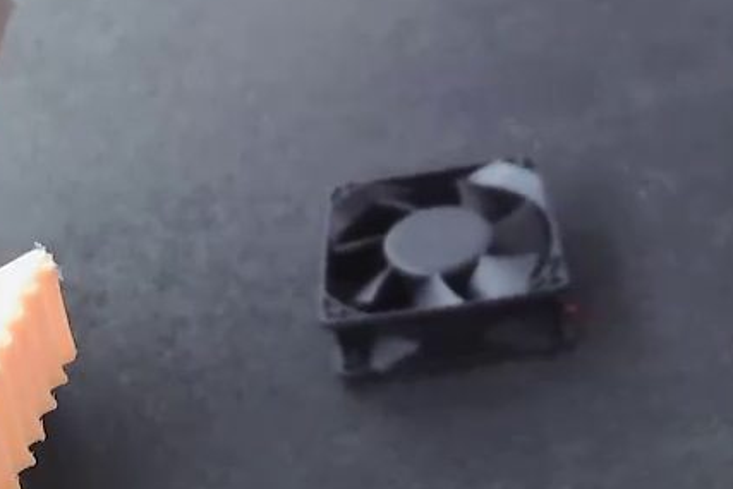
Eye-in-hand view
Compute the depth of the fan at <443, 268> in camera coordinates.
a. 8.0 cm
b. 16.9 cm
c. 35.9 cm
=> c
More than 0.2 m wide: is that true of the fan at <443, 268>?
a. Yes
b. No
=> b
